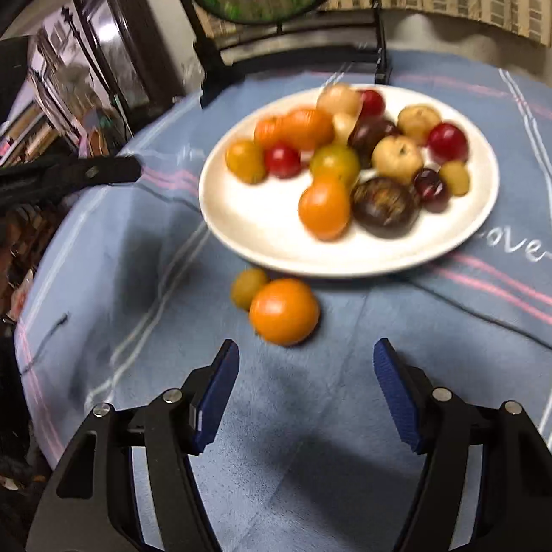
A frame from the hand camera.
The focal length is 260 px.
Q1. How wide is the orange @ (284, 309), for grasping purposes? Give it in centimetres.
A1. 3.8 cm.

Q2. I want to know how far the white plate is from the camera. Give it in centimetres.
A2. 20.2 cm.

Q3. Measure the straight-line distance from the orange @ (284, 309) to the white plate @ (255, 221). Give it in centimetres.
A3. 9.4 cm.

